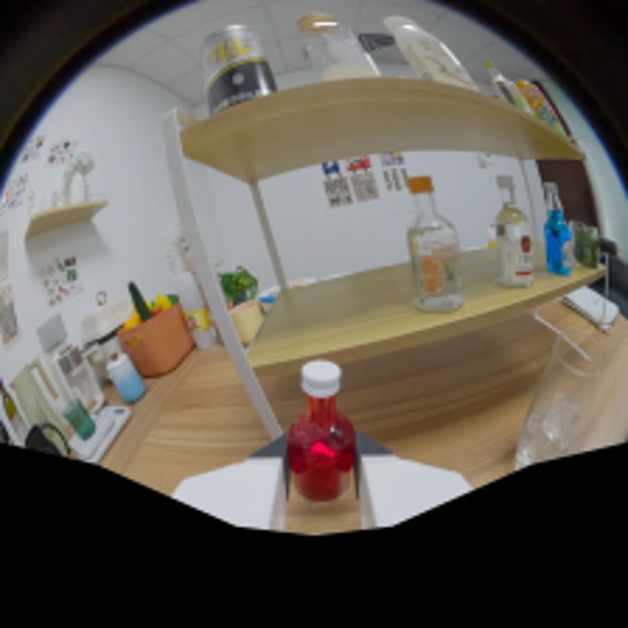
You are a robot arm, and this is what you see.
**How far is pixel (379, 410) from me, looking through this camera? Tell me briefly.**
Pixel (379, 410) sits 0.29 m from the camera.

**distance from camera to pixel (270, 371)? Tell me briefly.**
Pixel (270, 371) has a depth from the camera of 0.16 m.

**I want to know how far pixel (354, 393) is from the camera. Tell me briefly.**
Measured from the camera, pixel (354, 393) is 0.34 m away.

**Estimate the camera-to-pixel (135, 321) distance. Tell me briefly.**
Pixel (135, 321) has a depth from the camera of 0.52 m.

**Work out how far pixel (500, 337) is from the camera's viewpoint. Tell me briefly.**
From where the picture was taken, pixel (500, 337) is about 0.34 m away.

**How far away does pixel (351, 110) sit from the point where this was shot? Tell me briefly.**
Pixel (351, 110) appears at a camera distance of 0.13 m.

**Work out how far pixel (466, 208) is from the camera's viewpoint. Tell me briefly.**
The depth of pixel (466, 208) is 1.71 m.

